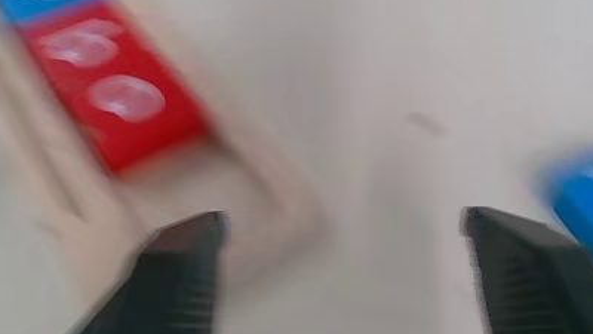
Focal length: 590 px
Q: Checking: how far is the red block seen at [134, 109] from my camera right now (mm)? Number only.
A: 155
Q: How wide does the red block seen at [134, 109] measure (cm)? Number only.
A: 2.9
